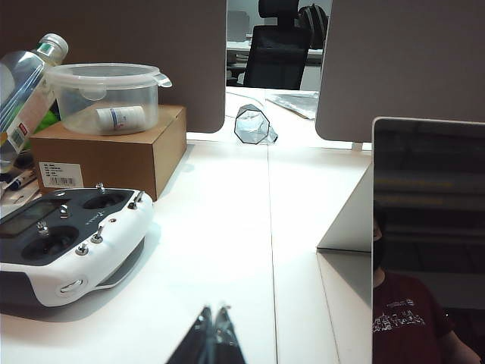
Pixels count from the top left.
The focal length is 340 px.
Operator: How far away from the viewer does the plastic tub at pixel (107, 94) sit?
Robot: Its depth is about 0.462 m.
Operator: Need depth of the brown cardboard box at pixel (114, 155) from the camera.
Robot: It's 0.470 m away.
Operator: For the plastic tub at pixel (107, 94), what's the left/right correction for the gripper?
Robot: For the plastic tub at pixel (107, 94): 0.195 m to the left.
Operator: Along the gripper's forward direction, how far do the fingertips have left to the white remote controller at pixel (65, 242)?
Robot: 0.164 m in the pointing direction.
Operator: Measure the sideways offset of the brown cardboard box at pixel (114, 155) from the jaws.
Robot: It's 0.187 m to the left.
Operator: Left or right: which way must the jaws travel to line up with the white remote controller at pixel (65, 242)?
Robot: It's left for the white remote controller at pixel (65, 242).
